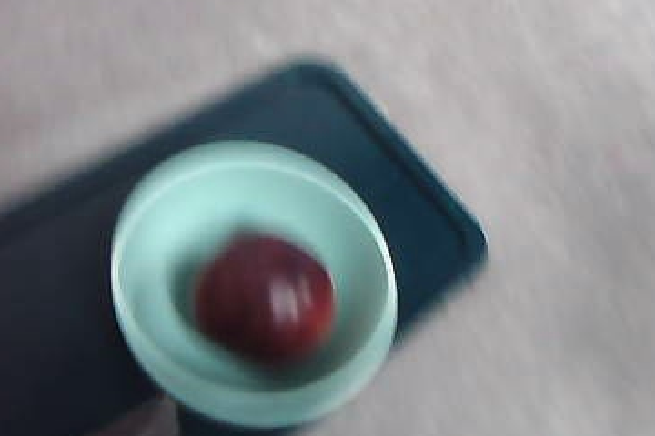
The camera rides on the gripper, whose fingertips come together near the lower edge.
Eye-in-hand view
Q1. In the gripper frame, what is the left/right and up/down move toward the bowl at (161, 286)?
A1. The gripper should go 12.4 cm left and 9.0 cm down.

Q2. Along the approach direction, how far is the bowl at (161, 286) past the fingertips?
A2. It's 23.6 cm.

